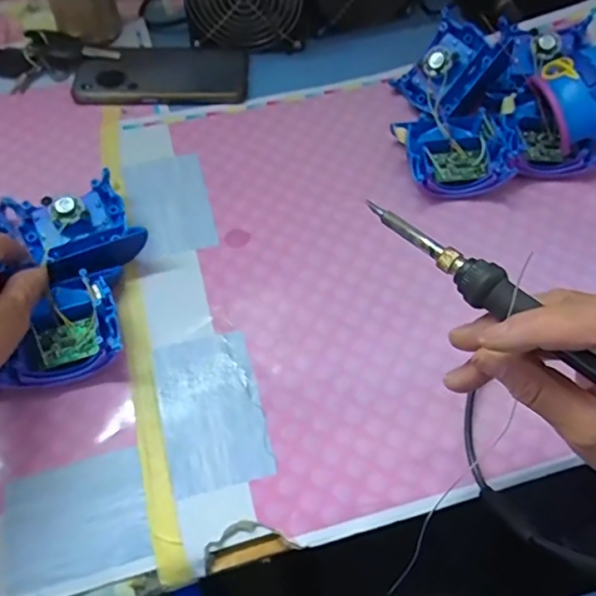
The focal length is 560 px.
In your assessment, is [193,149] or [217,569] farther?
[193,149]

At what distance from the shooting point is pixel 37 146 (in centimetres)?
51.4

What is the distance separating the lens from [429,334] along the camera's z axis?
419 mm

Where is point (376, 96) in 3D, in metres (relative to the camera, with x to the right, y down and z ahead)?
(0.078, -0.199, 0.557)

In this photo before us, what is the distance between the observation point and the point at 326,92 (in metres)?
0.564

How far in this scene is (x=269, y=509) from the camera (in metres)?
0.354

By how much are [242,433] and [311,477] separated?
2.14 inches

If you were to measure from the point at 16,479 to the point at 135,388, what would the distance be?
9.1 cm

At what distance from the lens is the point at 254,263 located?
44.9 centimetres

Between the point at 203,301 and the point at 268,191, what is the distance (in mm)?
122

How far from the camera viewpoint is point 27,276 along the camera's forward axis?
14.46 inches

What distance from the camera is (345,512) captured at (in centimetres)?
35.5

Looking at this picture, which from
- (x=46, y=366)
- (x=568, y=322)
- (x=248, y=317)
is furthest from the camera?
(x=248, y=317)

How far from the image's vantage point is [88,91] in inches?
21.29

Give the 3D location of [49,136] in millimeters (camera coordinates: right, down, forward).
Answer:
(-229, -149, 520)

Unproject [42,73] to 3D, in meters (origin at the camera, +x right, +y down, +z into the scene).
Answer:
(-0.253, -0.222, 0.557)

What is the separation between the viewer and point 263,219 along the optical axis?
0.473 m

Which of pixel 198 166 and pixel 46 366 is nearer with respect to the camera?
pixel 46 366

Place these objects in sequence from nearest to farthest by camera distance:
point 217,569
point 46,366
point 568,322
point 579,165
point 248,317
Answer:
point 568,322
point 217,569
point 46,366
point 248,317
point 579,165

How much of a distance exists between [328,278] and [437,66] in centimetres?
23.0

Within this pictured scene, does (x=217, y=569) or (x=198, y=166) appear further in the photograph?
(x=198, y=166)

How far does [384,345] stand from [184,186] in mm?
222

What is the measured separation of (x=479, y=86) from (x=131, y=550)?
1.515ft
